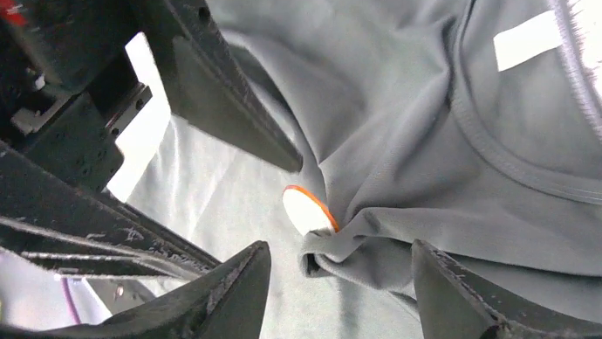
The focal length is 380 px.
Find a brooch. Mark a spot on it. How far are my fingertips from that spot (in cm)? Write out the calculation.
Where the fingertips would meet: pixel (340, 247), depth ≈ 14.9 cm
Brooch: pixel (311, 210), depth ≈ 19.0 cm
Ahead = object depth - fingertip depth = 19.0 - 14.9 = 4.1 cm
Right of the fingertips ≈ -1.5 cm
Down from the fingertips ≈ -1.4 cm
Total distance = sqrt(ahead^2 + right^2 + down^2) = sqrt(4.1^2 + (-1.5)^2 + (-1.4)^2) = 4.6 cm
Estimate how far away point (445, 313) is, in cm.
10.3
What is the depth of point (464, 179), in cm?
22.4
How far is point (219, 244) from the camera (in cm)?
35.0
